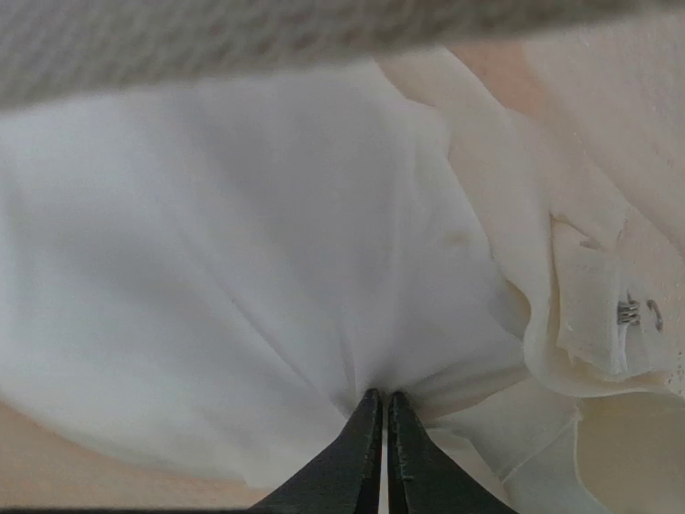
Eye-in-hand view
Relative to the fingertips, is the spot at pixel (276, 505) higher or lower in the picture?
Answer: Lower.
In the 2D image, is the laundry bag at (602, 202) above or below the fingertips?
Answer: Above.
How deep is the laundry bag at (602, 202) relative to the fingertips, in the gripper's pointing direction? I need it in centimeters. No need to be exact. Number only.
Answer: 5
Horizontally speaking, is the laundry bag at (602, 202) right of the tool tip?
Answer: Yes.
